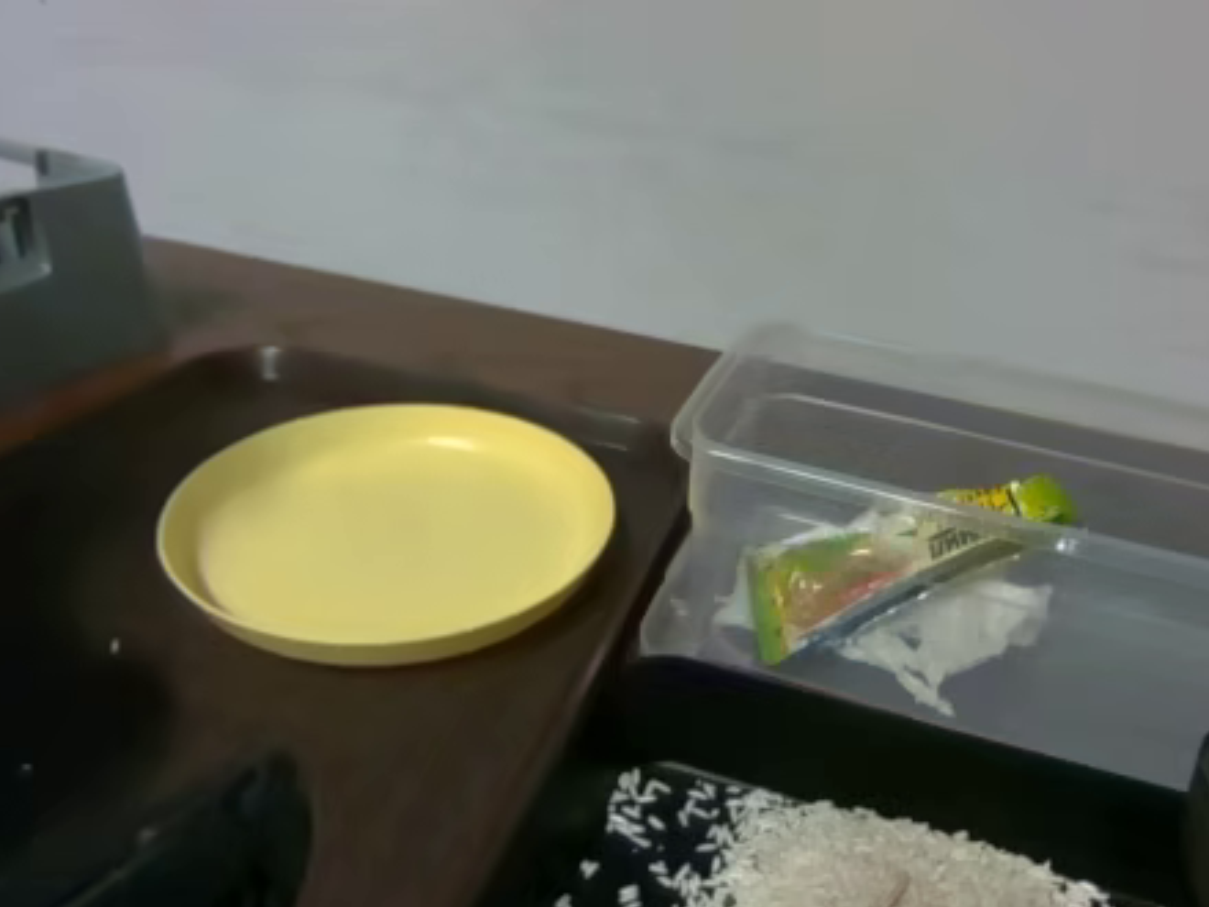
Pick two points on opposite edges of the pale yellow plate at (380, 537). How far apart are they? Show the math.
Actual span ≈ 18.1 cm
Opposite edges: (157, 534), (608, 534)
Span in the image = 608 − 157 = 451 px
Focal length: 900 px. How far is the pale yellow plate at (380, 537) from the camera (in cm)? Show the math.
Distance = focal length × actual span / span in the image = 900 × 18.1 / 451 = 36.1 cm
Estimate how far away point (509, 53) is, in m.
0.565
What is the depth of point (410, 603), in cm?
35.6
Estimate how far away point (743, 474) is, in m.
0.304
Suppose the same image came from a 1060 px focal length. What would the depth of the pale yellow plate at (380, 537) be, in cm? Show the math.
Distance = focal length × actual span / span in the image = 1060 × 18.1 / 451 = 42.5 cm
